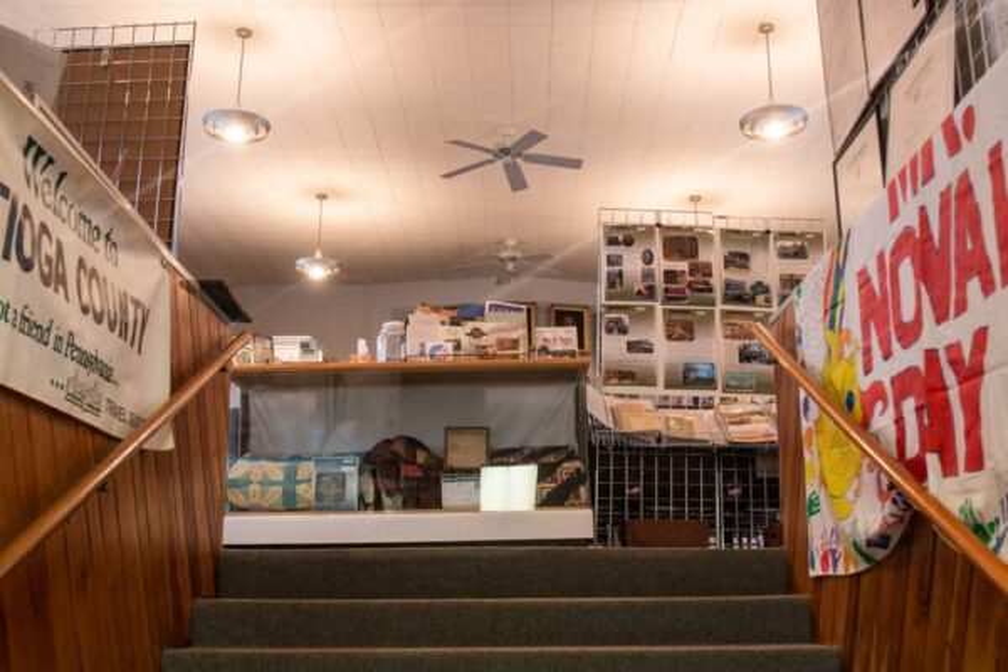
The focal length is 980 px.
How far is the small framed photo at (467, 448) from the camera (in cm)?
478.9
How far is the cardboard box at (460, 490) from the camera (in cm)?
470.3
